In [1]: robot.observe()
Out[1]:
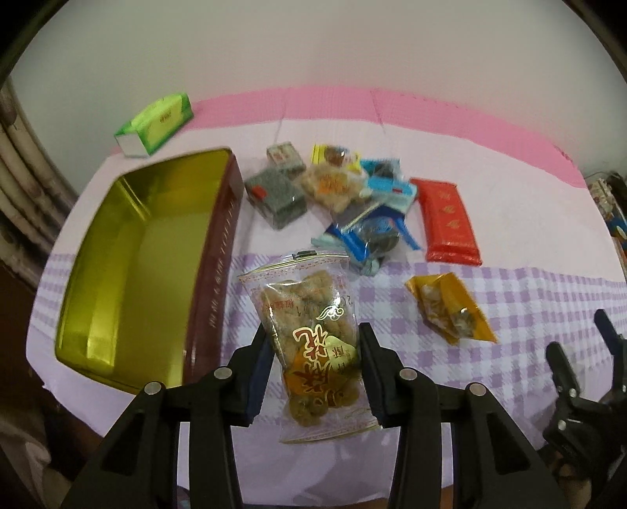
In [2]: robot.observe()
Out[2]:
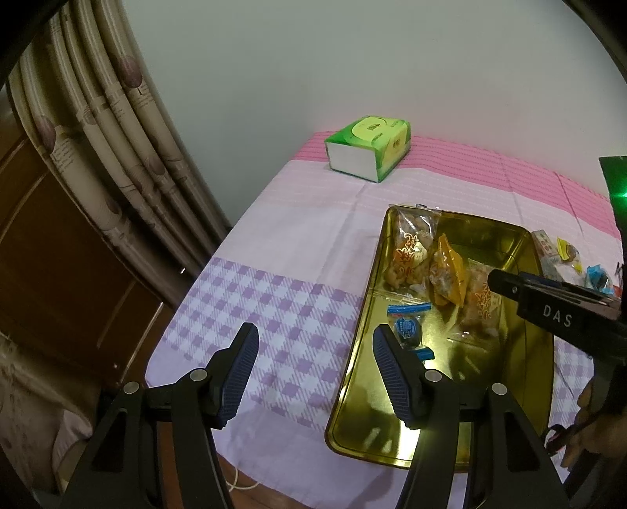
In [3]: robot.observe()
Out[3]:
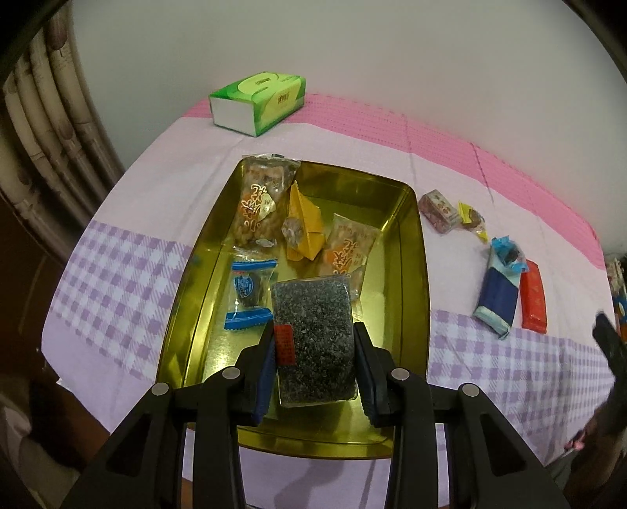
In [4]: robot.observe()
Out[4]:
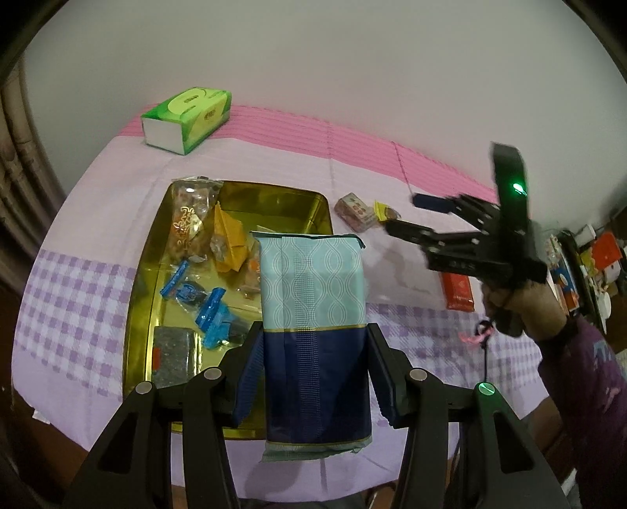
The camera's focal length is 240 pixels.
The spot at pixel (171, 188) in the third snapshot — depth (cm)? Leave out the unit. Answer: 25.1
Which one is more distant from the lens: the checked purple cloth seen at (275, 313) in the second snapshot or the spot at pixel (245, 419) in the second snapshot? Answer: checked purple cloth seen at (275, 313) in the second snapshot
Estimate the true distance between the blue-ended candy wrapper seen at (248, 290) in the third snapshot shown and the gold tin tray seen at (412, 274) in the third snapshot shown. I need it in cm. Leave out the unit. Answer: 13.6
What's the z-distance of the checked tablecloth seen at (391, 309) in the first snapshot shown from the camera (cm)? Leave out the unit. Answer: 18.9
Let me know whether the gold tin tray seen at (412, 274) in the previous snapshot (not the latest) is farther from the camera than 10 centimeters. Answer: yes
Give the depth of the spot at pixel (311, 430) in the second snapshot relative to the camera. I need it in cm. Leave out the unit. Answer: 17.2
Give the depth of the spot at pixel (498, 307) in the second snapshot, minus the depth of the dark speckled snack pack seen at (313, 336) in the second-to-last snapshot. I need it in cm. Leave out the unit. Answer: 7.8
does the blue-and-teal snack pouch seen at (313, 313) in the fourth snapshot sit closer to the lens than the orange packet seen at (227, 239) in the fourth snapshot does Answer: yes
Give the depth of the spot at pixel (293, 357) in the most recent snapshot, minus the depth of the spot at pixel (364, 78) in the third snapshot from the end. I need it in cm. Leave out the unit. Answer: -26.2
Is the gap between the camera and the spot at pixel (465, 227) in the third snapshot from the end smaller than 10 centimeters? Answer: no
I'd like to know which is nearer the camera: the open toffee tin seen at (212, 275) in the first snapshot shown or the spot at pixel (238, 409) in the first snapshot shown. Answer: spot at pixel (238, 409) in the first snapshot shown
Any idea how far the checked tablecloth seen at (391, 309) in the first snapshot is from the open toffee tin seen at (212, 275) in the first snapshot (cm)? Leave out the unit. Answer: 14.7
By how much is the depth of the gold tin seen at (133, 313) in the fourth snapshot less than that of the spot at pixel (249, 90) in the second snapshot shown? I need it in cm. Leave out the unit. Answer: 31.7
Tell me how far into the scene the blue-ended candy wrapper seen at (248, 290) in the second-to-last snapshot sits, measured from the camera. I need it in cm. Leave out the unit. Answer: 18.2
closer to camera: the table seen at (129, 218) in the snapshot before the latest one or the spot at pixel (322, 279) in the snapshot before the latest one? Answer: spot at pixel (322, 279) in the snapshot before the latest one
